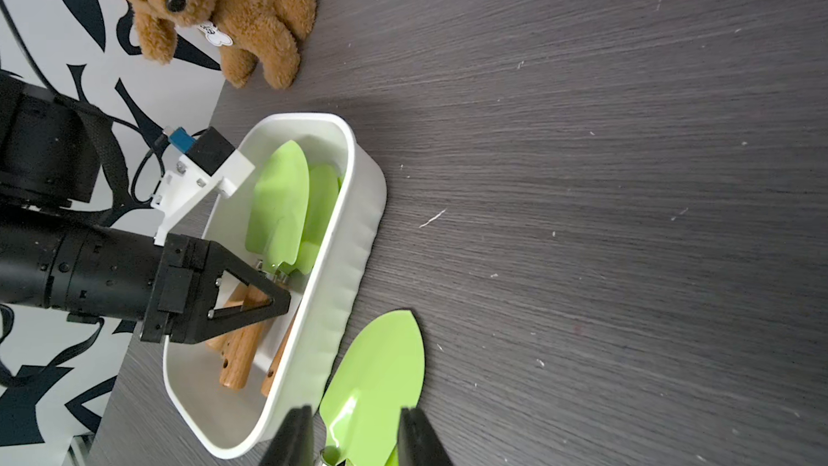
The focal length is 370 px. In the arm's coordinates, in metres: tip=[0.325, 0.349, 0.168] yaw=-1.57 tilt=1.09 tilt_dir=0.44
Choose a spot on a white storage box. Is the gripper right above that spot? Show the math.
White storage box: pixel (232, 418)
Spot straight below the gripper: (540, 420)
Error right in the picture ≈ -0.217 m
Error up in the picture ≈ -0.001 m
Picture right, in the arm's axes = (cos(yaw), sin(yaw)) = (cos(-1.57), sin(-1.57)) = (0.001, -1.000)
Picture up, in the arm's axes = (-sin(yaw), cos(yaw)) = (1.000, 0.001)
Move = error right · picture right + error up · picture up = -0.217 · (0.001, -1.000) + (-0.001) · (1.000, 0.001) = (-0.001, 0.217) m
Goal = tip + move = (0.325, 0.349) + (-0.001, 0.217) = (0.324, 0.566) m
Length of the move = √((-0.001)² + 0.217²) = 0.217 m
Lined up (within 0.02 m)? 0.217 ≥ 0.02, so no
